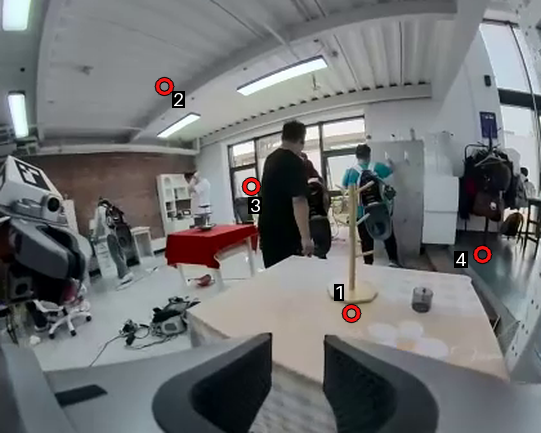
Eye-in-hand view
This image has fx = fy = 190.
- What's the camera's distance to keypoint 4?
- Approx. 162.5 cm.
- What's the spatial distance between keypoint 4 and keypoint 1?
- Approx. 281.4 cm.
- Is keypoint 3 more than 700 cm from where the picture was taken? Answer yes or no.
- No.
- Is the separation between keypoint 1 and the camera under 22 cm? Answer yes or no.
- No.
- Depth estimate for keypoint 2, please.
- Approx. 258.3 cm.
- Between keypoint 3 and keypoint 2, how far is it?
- Approx. 286.2 cm.
